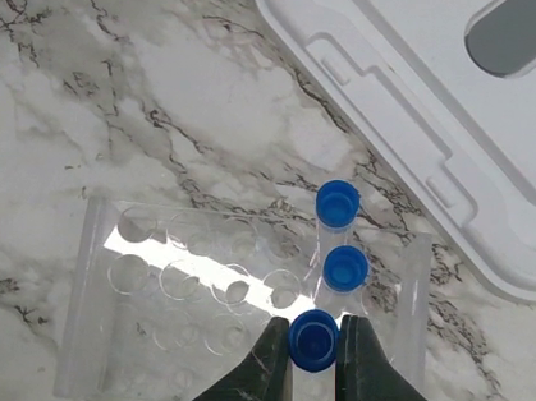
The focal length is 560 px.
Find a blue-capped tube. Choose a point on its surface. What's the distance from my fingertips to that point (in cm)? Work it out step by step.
Where the fingertips would meet: pixel (322, 330), depth ≈ 14.9 cm
Blue-capped tube: pixel (314, 344), depth ≈ 12.8 cm
Forward = object depth - fingertip depth = 12.8 - 14.9 = -2.1 cm
Right of the fingertips ≈ -0.1 cm
Down from the fingertips ≈ 0.1 cm
Total distance = sqrt(forward^2 + right^2 + down^2) = sqrt((-2.1)^2 + (-0.1)^2 + 0.1^2) = 2.1 cm
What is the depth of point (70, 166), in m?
0.244
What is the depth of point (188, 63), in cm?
25.8
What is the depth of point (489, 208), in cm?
24.3
